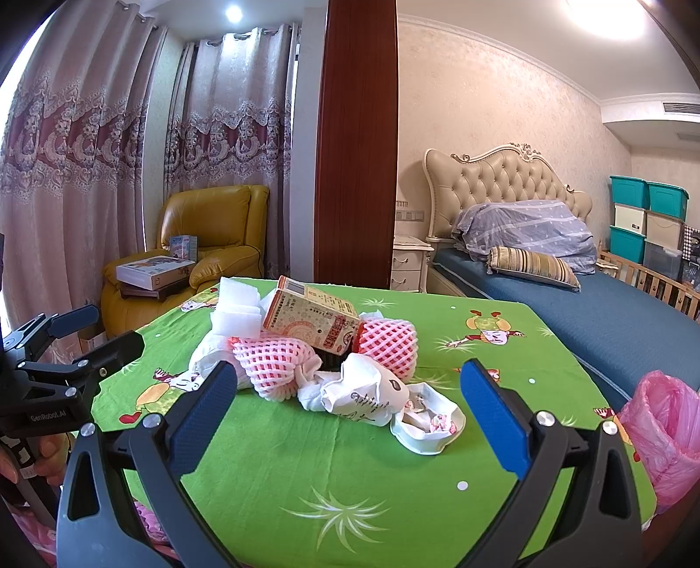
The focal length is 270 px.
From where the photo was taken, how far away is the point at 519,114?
70.60 inches

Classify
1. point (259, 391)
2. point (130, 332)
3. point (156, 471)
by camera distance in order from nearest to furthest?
1. point (156, 471)
2. point (130, 332)
3. point (259, 391)

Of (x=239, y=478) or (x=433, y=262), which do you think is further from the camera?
(x=433, y=262)

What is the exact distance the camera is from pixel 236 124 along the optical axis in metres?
1.658

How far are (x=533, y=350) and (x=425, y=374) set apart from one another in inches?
8.65

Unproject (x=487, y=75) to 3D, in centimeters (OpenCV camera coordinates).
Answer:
(129.4, -199.8, 168.0)

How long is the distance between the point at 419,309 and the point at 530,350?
0.244 meters

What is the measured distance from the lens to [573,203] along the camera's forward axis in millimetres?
1953

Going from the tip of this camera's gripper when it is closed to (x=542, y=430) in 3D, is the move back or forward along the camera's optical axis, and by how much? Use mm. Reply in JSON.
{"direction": "back", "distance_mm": 71}

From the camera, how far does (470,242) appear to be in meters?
1.653

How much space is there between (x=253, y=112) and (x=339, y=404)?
6.978ft

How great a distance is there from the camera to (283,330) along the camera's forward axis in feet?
0.959

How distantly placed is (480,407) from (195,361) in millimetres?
299

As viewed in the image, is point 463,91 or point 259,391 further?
point 463,91

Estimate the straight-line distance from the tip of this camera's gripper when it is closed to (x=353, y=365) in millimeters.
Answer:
125

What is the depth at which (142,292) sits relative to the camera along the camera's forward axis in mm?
1029

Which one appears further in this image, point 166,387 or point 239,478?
point 166,387

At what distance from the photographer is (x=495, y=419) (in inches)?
3.13

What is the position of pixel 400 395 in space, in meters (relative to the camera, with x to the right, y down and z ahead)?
(0.049, 0.101, 0.238)

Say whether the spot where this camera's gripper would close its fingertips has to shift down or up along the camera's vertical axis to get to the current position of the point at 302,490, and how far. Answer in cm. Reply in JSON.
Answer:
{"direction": "down", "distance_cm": 13.6}

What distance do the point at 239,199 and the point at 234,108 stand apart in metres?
0.817

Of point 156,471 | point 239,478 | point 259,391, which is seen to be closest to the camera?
point 156,471

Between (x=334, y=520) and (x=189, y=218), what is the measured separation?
1.885 metres

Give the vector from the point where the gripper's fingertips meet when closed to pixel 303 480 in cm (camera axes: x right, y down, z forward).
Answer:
(-4.1, 13.2, 6.1)

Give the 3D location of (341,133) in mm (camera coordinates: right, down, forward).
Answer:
(-26, -515, 794)

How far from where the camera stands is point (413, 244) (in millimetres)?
1863

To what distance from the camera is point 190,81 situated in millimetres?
1465
